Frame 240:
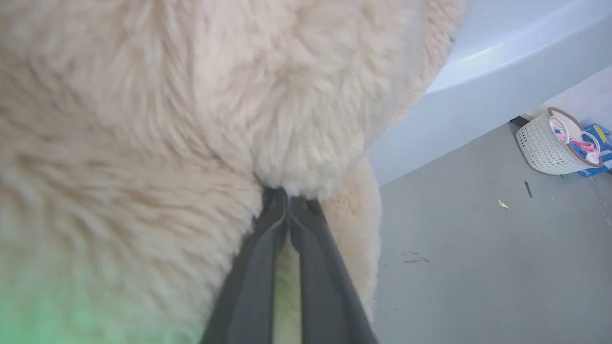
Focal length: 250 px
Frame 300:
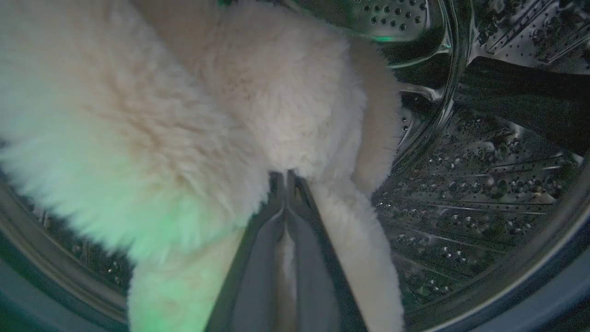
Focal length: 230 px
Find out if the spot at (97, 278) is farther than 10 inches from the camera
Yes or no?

no

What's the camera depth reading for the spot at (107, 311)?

5.7 inches

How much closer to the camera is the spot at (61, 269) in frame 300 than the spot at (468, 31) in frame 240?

2.7 inches

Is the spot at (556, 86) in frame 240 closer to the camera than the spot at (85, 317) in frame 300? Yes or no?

no

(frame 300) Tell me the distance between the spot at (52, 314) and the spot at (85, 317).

0.8 inches

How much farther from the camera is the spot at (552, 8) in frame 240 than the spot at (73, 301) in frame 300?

1.8 inches

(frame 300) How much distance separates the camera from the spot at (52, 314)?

4.6 inches

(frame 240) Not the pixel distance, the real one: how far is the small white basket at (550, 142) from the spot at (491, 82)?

39.9 inches

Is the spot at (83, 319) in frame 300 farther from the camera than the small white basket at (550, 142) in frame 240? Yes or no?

no

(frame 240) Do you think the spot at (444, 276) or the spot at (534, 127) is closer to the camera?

the spot at (444, 276)

